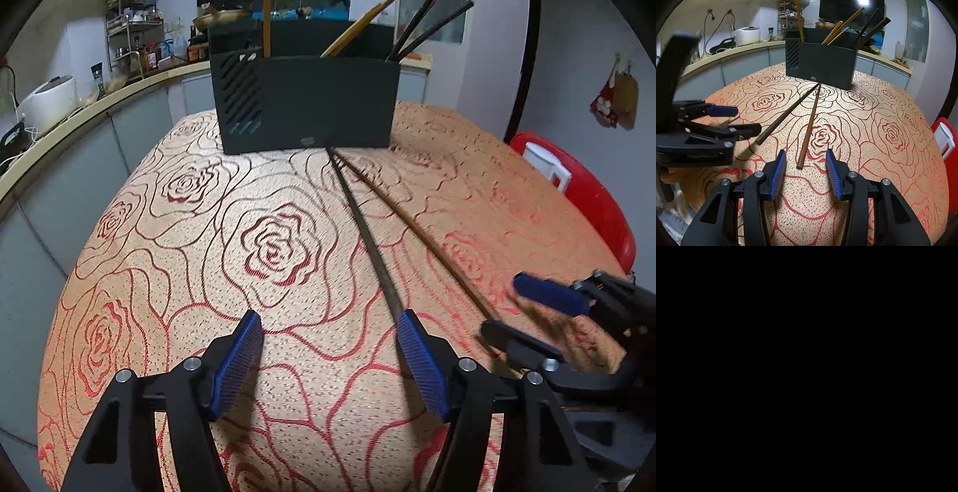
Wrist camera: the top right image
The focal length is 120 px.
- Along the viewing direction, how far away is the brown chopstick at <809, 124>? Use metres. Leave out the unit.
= 0.179
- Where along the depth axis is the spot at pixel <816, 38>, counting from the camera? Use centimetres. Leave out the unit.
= 27.2
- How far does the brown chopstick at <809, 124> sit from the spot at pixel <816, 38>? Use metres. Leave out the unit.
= 0.268
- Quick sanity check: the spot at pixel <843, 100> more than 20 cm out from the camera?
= yes
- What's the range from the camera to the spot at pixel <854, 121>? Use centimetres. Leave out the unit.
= 19.5
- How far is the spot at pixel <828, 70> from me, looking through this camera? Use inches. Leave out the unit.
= 11.1
